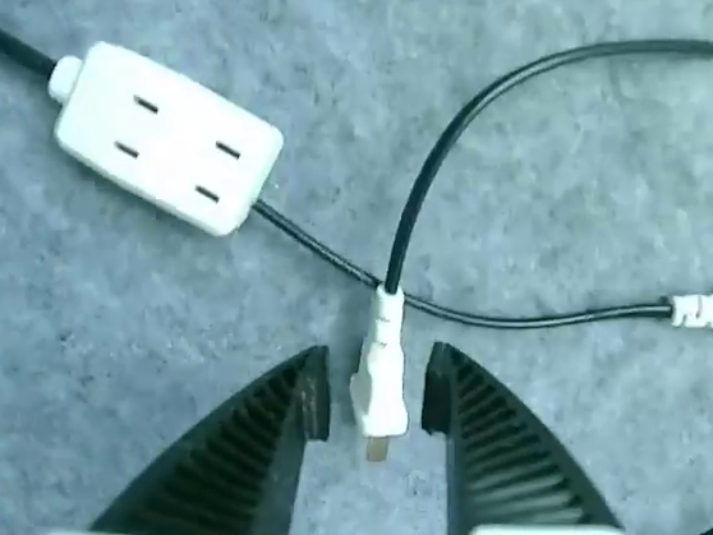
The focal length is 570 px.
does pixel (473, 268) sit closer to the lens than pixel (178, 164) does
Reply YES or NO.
NO

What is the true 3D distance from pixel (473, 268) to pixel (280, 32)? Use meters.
I'd say 0.085 m.

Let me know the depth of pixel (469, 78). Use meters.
It's 0.157 m away.

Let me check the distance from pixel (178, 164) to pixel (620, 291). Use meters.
Estimated: 0.131 m.

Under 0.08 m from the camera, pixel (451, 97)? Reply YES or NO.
NO

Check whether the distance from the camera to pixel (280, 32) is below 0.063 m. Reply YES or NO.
NO

